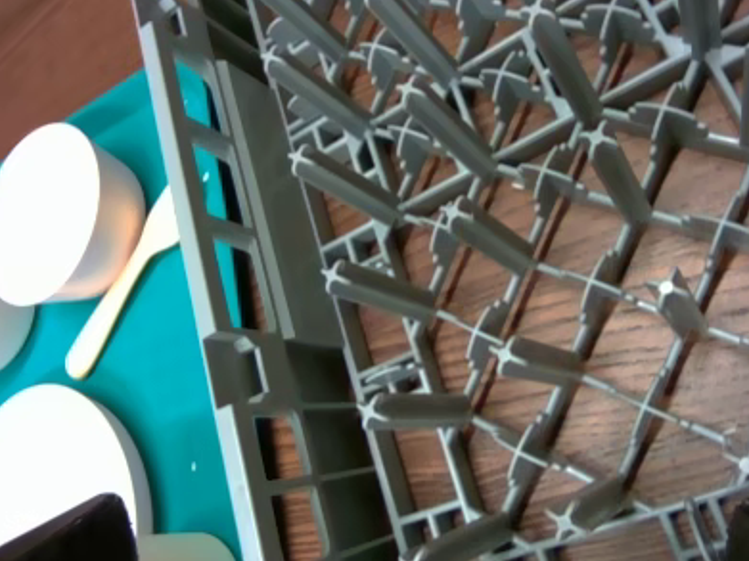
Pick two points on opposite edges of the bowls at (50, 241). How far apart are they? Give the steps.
True size ≈ 11.1 cm
Edges: (19, 305), (97, 148)
Apparent size = √((97 − 19)² + (305 − 148)²) = 175 px
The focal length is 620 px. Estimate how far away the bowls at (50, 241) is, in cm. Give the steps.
Depth = focal length × true size / apparent size = 620 × 11.1 / 175 = 39.3 cm
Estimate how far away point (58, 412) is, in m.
0.41
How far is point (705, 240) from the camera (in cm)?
25.5
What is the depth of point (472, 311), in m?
0.30
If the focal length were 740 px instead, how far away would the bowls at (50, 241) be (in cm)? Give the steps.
Depth = focal length × true size / apparent size = 740 × 11.1 / 175 = 46.9 cm
